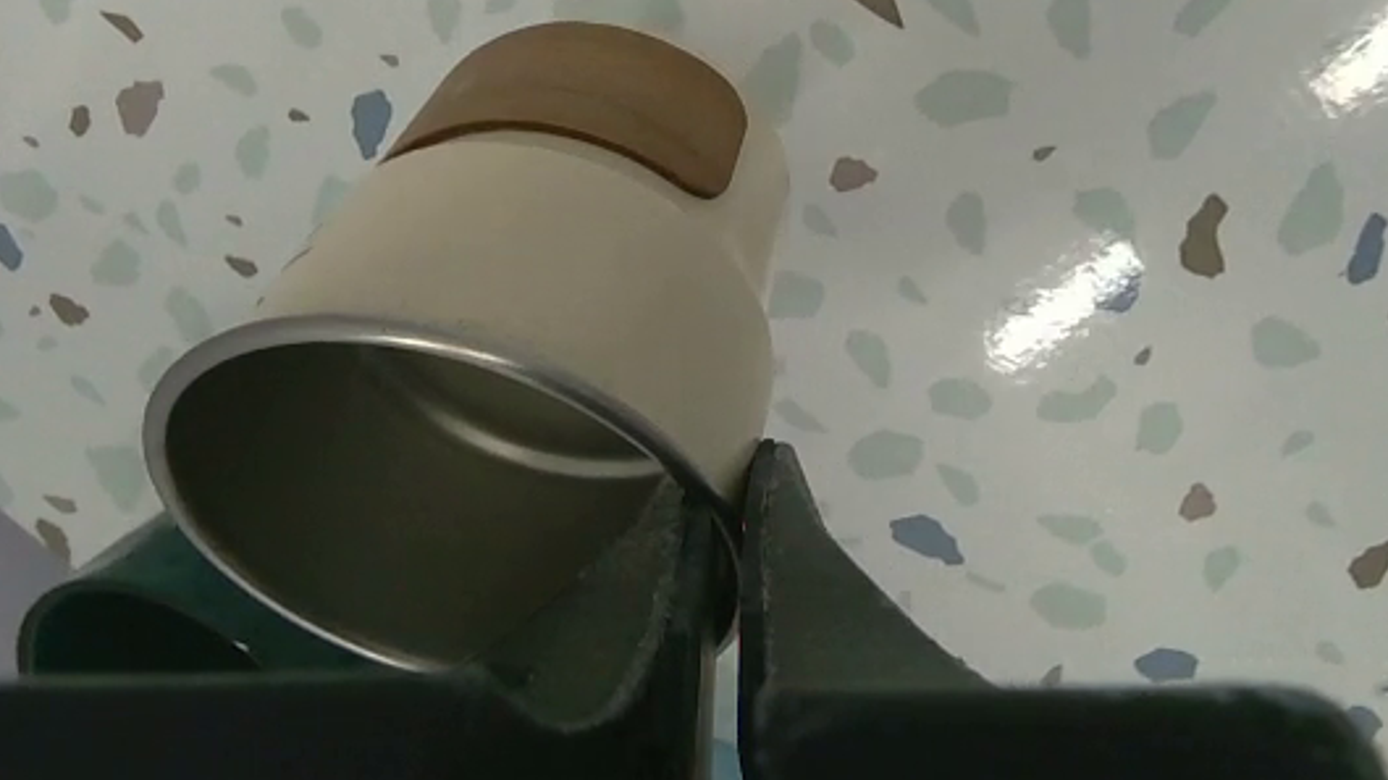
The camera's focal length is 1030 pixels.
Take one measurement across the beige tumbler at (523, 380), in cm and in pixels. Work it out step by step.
True size ≈ 10.3 cm
Endpoints: (296, 621), (765, 125)
Size in pixels = √((765 - 296)² + (621 - 125)²) = 683 px
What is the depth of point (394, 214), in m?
0.12
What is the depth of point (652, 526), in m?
0.11
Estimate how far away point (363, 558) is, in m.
0.15
